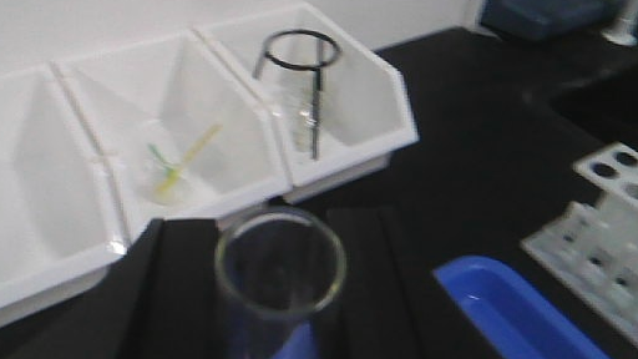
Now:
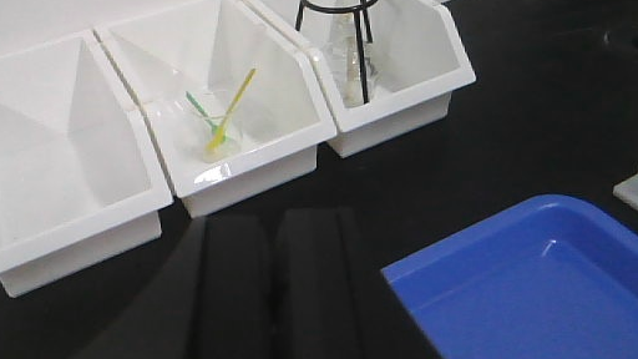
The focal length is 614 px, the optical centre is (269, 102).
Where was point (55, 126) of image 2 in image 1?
[5, 155]
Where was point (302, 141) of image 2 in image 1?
[256, 193]
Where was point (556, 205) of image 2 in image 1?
[479, 266]
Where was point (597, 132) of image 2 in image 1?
[518, 194]
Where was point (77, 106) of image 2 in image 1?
[30, 137]
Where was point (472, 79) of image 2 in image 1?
[415, 139]
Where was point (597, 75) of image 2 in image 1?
[520, 136]
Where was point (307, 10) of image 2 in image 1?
[267, 61]
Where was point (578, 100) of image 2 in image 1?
[503, 160]
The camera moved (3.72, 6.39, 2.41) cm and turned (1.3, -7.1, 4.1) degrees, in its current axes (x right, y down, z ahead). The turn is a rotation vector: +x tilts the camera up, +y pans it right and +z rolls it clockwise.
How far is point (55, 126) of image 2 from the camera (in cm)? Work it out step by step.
In image 1: (5, 155)
Lens distortion: small
Corrected for the turn = (5, 155) rotated by (-1.3, 7.1, -4.1) degrees = (95, 182)
Disparity in y = 182 - 126 = 56 px
Pixels from centre = 182 - 102 = 80 px
Depth = (focal length * move down - pixels from centre * move ahead) / disparity = (614 * 6.39 - 80 * 2.41) / 56 = (3923.46 - 192.8) / 56 = 3730.66 / 56 = 66.6 cm
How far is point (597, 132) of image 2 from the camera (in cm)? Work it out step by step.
In image 1: (518, 194)
Lens distortion: small
Corrected for the turn = (518, 194) rotated by (-1.3, 7.1, -4.1) degrees = (620, 192)
Disparity in y = 192 - 132 = 60 px
Pixels from centre = 192 - 102 = 90 px
Depth = (focal length * move down - pixels from centre * move ahead) / disparity = (614 * 6.39 - 90 * 2.41) / 60 = (3923.46 - 216.9) / 60 = 3706.56 / 60 = 61.8 cm
